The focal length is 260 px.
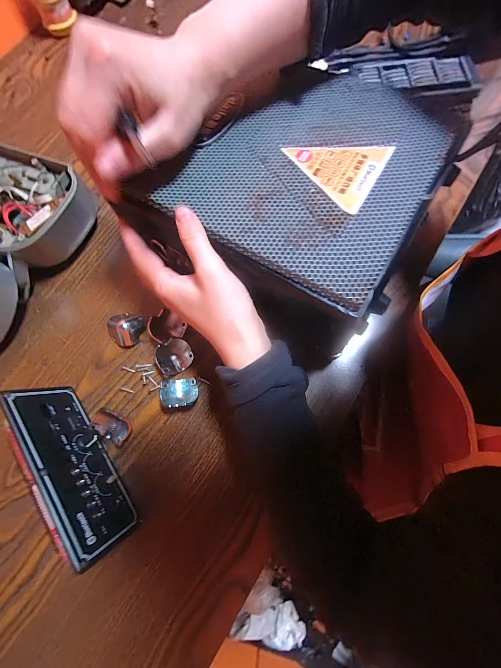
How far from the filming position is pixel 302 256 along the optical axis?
0.184m

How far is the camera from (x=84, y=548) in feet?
0.599

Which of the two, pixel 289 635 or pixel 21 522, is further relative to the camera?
pixel 289 635

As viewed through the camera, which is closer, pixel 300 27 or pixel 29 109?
pixel 300 27

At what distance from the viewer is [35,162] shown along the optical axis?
0.302m

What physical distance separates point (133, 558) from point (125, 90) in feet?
1.116

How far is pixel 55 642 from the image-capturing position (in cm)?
20.4

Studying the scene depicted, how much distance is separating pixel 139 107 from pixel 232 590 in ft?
1.177

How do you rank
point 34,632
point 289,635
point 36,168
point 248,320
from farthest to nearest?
point 289,635 > point 36,168 > point 34,632 > point 248,320

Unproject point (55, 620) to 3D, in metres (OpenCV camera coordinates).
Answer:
(-0.161, 0.238, 0.210)

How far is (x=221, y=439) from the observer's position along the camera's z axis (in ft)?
0.825

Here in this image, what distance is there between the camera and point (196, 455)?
247 mm

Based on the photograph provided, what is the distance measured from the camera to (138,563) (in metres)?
0.220

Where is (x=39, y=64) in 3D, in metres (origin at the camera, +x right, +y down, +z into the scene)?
(-0.309, -0.394, 0.423)

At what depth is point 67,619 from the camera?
0.210m

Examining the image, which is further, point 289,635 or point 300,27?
point 289,635

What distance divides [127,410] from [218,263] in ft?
0.593

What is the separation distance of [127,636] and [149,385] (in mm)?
203

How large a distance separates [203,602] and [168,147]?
1.138 feet

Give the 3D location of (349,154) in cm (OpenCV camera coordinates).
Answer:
(7.6, -13.8, 21.2)

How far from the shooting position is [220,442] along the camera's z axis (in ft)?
0.821

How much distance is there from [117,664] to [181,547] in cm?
9.0

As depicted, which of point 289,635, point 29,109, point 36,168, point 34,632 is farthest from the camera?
point 289,635
